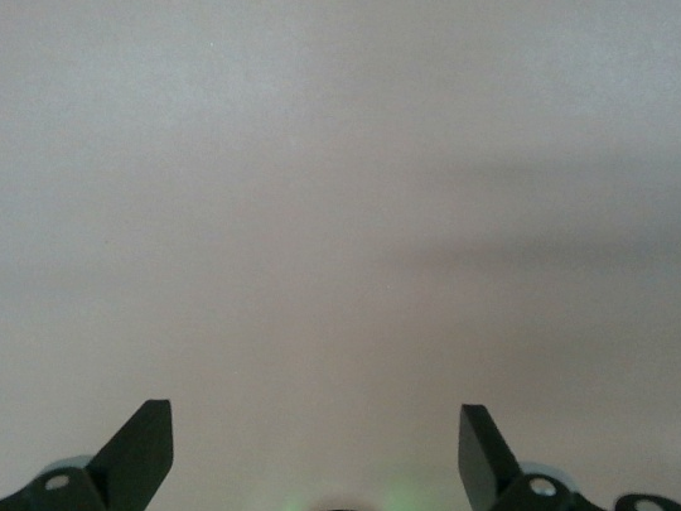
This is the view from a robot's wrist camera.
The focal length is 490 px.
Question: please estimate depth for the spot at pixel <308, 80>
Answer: ~54.8 centimetres

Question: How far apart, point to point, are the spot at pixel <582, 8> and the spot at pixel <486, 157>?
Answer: ~18.5 centimetres

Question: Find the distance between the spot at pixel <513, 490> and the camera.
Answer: ~11.1 centimetres

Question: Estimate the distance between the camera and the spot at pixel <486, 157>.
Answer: ~56.3 centimetres

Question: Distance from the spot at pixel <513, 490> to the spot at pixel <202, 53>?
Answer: ~55.1 centimetres

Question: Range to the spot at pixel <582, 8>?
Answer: ~51.8 centimetres

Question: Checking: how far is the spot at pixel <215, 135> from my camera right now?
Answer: ~56.7 centimetres

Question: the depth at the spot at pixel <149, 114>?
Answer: ~56.3 centimetres

